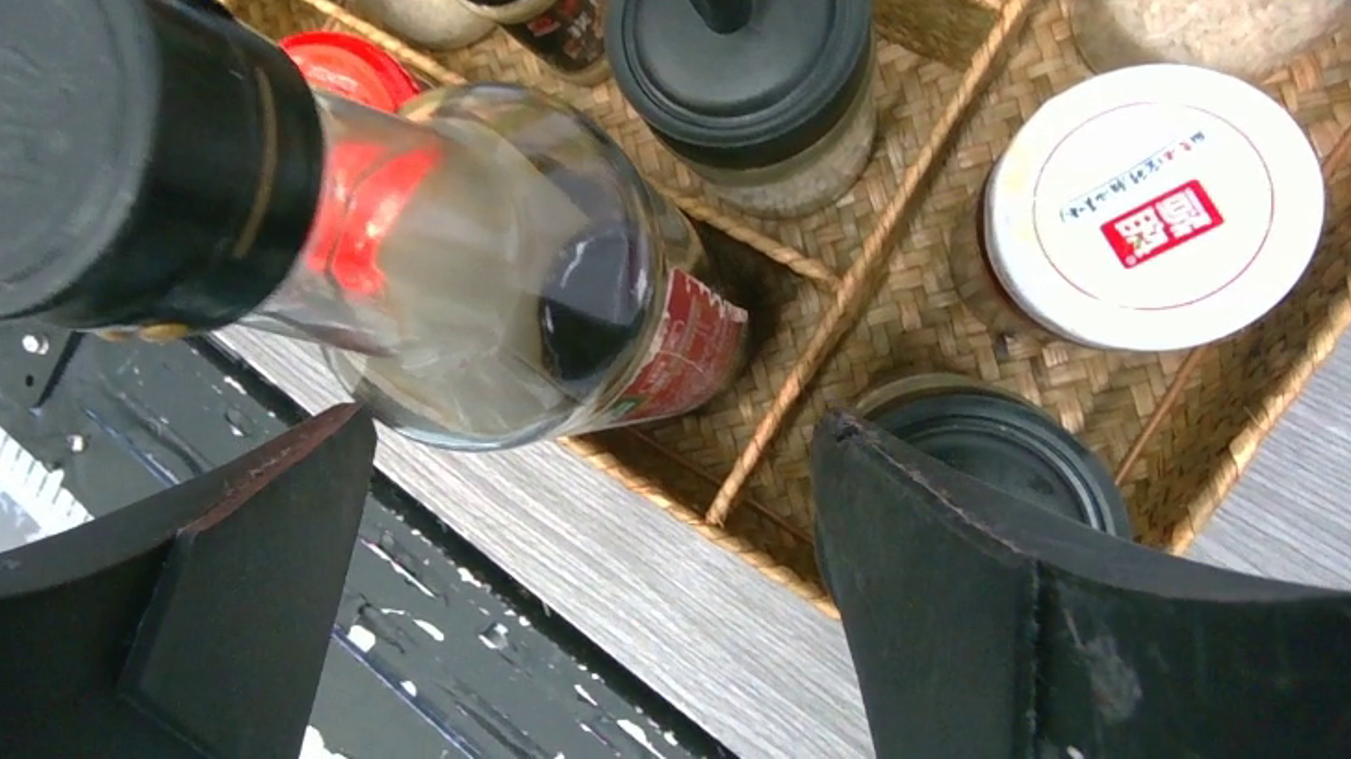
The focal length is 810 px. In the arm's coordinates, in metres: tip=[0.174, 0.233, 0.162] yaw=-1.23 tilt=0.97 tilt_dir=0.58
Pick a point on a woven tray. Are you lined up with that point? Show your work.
Woven tray: at (1175, 414)
Where the gripper would land if lowered straight down: (584, 420)
Error right in the picture ≈ 0.137 m
Error up in the picture ≈ -0.005 m
Picture right, in the arm's axes = (cos(yaw), sin(yaw)) = (cos(-1.23), sin(-1.23)) = (0.334, -0.942)
Picture up, in the arm's axes = (-sin(yaw), cos(yaw)) = (0.942, 0.334)
Move = error right × picture right + error up × picture up = 0.137 × (0.334, -0.942) + (-0.005) × (0.942, 0.334) = (0.041, -0.131) m
Target = tip + move = (0.174, 0.233) + (0.041, -0.131) = (0.215, 0.102) m
Length of the move = √(0.041² + (-0.131)²) = 0.137 m
Lined up (within 0.02 m)? 0.137 ≥ 0.02, so no
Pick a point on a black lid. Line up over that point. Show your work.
Black lid: at (739, 17)
Where the gripper would land if lowered straight down: (584, 420)
Error right in the picture ≈ 0.025 m
Error up in the picture ≈ 0.086 m
Picture right, in the arm's axes = (cos(yaw), sin(yaw)) = (cos(-1.23), sin(-1.23)) = (0.334, -0.942)
Picture up, in the arm's axes = (-sin(yaw), cos(yaw)) = (0.942, 0.334)
Move = error right × picture right + error up × picture up = 0.025 × (0.334, -0.942) + 0.086 × (0.942, 0.334) = (0.089, 0.005) m
Target = tip + move = (0.174, 0.233) + (0.089, 0.005) = (0.263, 0.238) m
Length of the move = √(0.089² + 0.005²) = 0.089 m
Already lined up (within 0.02 m)? 0.089 ≥ 0.02, so no
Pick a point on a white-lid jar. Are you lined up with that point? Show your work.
White-lid jar: at (1153, 197)
Where the gripper would land if lowered straight down: (584, 420)
Error right in the picture ≈ 0.108 m
Error up in the picture ≈ 0.044 m
Picture right, in the arm's axes = (cos(yaw), sin(yaw)) = (cos(-1.23), sin(-1.23)) = (0.334, -0.942)
Picture up, in the arm's axes = (-sin(yaw), cos(yaw)) = (0.942, 0.334)
Move = error right × picture right + error up × picture up = 0.108 × (0.334, -0.942) + 0.044 × (0.942, 0.334) = (0.078, -0.087) m
Target = tip + move = (0.174, 0.233) + (0.078, -0.087) = (0.252, 0.146) m
Length of the move = √(0.078² + (-0.087)²) = 0.117 m
Lined up (within 0.02 m)? 0.117 ≥ 0.02, so no
